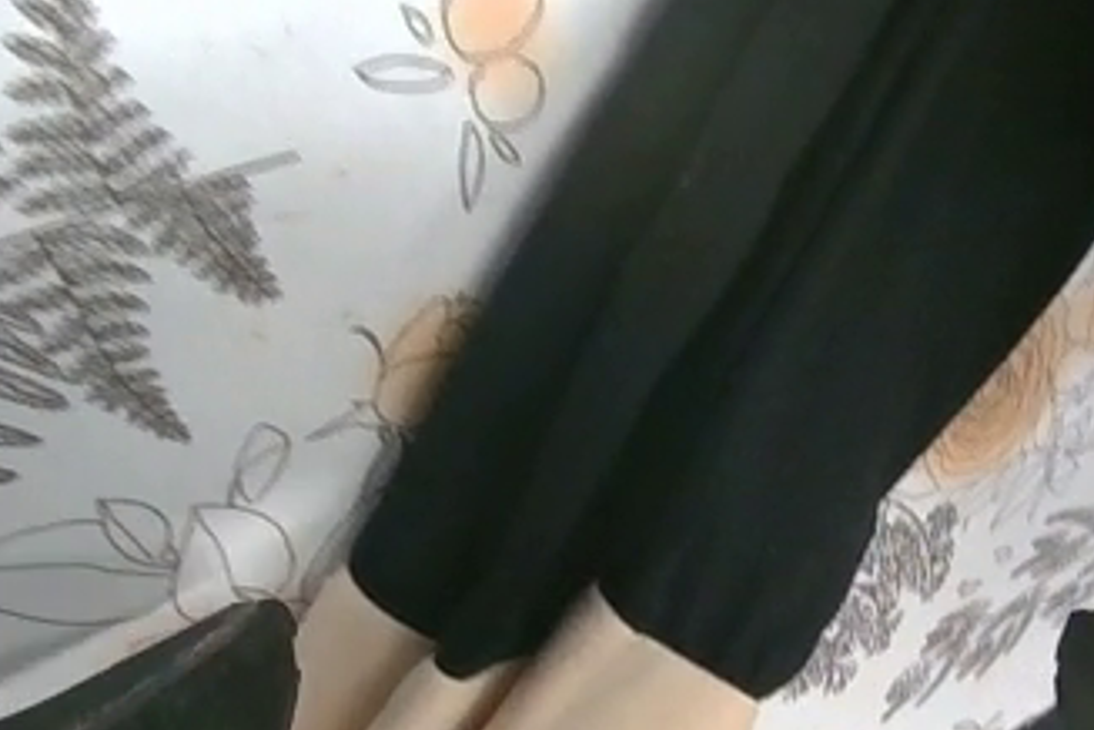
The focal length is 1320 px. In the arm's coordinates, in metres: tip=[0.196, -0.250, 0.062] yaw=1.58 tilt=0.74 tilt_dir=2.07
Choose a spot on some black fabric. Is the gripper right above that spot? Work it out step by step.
Black fabric: at (938, 35)
Where the gripper would land: (517, 514)
Gap right in the image ≈ 0.065 m
Gap up in the image ≈ 0.053 m
Image right, in the arm's axes = (cos(yaw), sin(yaw)) = (cos(1.58), sin(1.58)) = (-0.009, 1.000)
Image up, in the arm's axes = (-sin(yaw), cos(yaw)) = (-1.000, -0.009)
Move = gap right · image right + gap up · image up = 0.065 · (-0.009, 1.000) + 0.053 · (-1.000, -0.009) = (-0.054, 0.065) m
Target = tip + move = (0.196, -0.250) + (-0.054, 0.065) = (0.142, -0.185) m
Distance to move = √((-0.054)² + 0.065²) = 0.085 m
Lined up (within 0.02 m)? 0.085 ≥ 0.02, so no
